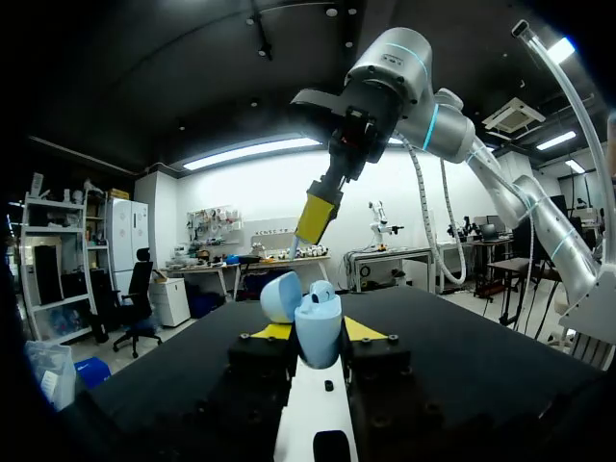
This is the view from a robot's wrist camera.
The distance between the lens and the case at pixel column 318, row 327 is 9 centimetres.
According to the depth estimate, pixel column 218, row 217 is 314 centimetres from the camera.
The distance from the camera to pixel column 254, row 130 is 275 centimetres.
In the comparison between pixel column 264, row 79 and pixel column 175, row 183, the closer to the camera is pixel column 264, row 79.
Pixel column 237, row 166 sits 322 centimetres from the camera.
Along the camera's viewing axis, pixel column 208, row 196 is 318 centimetres out.
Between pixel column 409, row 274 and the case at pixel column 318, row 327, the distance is 338 centimetres.
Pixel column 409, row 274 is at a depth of 311 centimetres.
